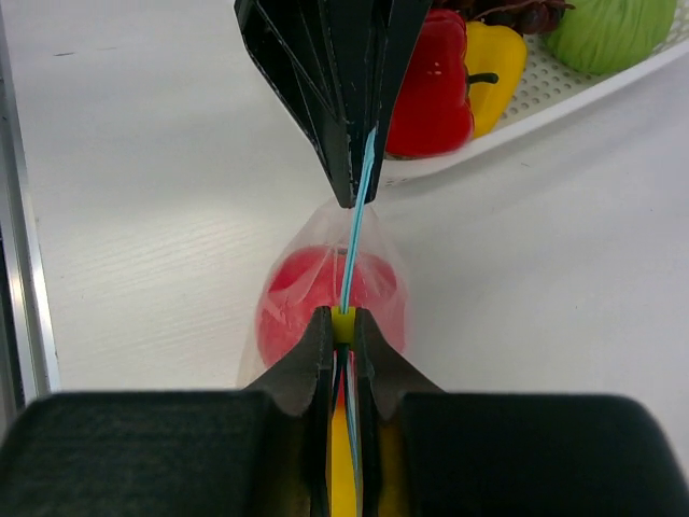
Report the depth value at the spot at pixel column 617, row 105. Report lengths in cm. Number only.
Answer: 38.1
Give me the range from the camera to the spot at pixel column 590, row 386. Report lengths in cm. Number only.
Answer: 32.8
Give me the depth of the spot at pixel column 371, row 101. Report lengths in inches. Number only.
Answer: 5.6
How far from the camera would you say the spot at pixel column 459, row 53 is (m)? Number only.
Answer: 0.219
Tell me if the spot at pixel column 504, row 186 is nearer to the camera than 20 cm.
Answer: No
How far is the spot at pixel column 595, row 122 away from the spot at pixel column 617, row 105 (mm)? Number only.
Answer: 30
